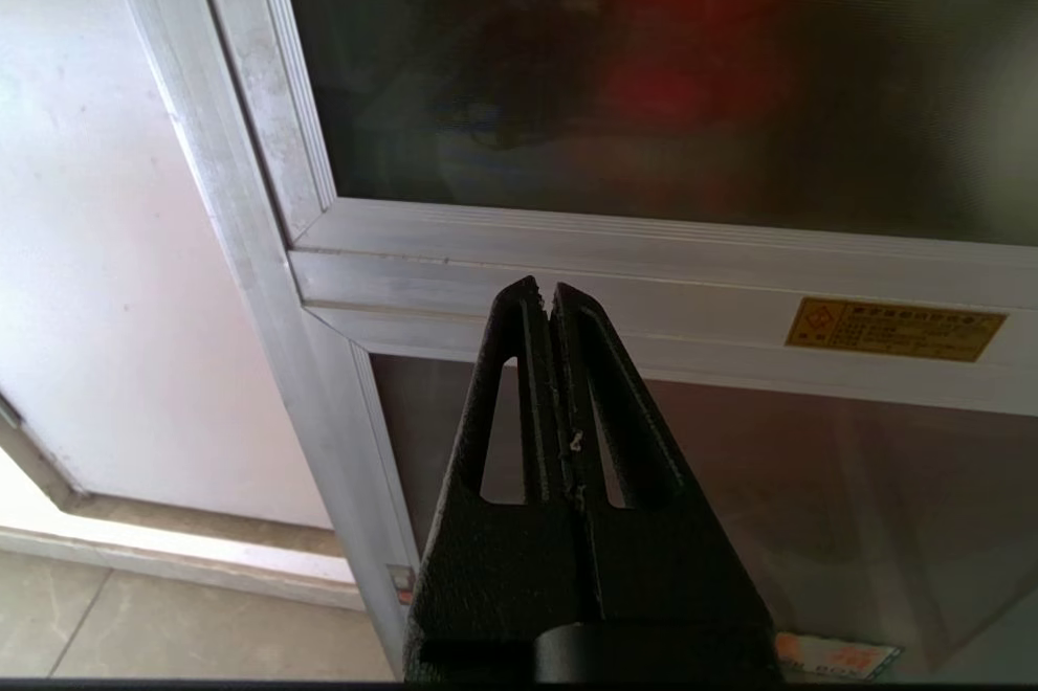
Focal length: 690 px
Along whichever side is longest, how long is the small yellow plate in m? Reply in plain English.
Answer:
The estimated length of the small yellow plate is 0.092 meters.
What's the depth to the silver crossbar in m? Reply in plain English.
Answer:
From where the picture was taken, the silver crossbar is about 0.336 meters away.
Between the silver crossbar and the small yellow plate, what's the distance in m? Reply in plain English.
Answer:
distance from the silver crossbar to the small yellow plate is roughly 0.118 meters
